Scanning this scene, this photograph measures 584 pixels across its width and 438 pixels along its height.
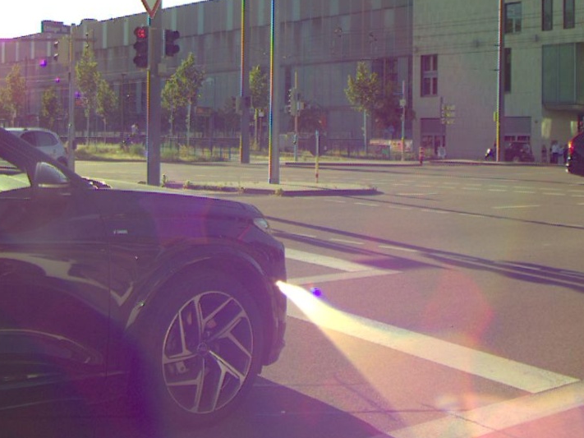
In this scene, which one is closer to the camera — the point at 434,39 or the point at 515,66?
the point at 515,66

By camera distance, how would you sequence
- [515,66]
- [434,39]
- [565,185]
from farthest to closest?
[434,39]
[515,66]
[565,185]

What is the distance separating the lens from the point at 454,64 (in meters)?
74.0

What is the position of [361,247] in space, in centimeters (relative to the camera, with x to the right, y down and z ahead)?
(76, 30, 991)

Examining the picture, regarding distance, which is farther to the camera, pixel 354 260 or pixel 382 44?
pixel 382 44

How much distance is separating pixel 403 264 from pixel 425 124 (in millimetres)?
69087

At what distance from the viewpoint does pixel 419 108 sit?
76694 mm

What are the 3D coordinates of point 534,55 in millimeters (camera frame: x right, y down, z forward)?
(18918, -12790, 69497)

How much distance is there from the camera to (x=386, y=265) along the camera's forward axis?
8.79m

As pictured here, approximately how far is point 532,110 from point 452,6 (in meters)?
11.3

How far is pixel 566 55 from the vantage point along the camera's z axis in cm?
6806

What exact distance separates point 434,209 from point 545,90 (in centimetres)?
5848

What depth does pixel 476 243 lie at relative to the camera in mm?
10813

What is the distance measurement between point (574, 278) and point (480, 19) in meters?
66.9

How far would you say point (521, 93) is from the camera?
70.5 meters

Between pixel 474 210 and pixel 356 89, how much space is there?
136ft

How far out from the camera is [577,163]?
993 inches

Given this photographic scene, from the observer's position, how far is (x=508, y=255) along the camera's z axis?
9.93 m

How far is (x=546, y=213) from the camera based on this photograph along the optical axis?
14807 millimetres

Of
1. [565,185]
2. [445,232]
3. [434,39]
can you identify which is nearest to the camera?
[445,232]

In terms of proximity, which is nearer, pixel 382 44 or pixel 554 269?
pixel 554 269

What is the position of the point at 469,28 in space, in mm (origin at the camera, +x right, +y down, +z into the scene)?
(14792, -15891, 72876)

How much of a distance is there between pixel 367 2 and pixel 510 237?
234ft
